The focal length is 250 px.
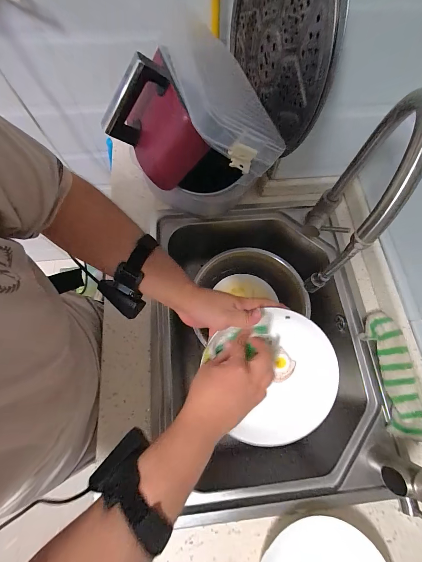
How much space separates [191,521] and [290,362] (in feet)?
1.00

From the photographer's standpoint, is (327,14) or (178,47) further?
(178,47)

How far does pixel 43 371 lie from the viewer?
271mm

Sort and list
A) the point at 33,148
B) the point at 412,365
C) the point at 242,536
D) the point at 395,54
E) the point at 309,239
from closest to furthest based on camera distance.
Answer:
the point at 33,148, the point at 395,54, the point at 242,536, the point at 412,365, the point at 309,239

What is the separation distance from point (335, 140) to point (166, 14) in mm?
395

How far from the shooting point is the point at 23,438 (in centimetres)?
24.9

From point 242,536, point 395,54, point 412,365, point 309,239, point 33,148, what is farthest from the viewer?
point 309,239

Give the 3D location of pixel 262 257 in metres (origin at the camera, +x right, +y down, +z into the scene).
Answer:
(0.143, -0.068, 0.690)

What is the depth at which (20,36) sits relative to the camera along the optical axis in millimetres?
486

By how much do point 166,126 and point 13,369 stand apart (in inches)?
16.78

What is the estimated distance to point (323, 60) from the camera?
0.32 m

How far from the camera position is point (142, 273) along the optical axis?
341mm

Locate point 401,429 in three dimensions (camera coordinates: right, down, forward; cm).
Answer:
(34.4, 26.6, 46.5)

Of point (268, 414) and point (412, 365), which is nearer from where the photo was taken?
point (268, 414)

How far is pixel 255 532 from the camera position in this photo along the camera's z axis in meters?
0.43

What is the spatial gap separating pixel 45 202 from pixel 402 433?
0.67 metres

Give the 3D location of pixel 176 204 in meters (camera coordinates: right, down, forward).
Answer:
(-0.072, -0.168, 0.541)

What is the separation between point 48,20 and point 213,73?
1.087 ft

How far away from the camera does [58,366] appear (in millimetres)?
301

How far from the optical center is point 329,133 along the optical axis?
1.633ft

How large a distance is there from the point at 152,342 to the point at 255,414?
23.6cm

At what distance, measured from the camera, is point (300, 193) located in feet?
2.07

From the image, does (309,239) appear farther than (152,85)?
Yes
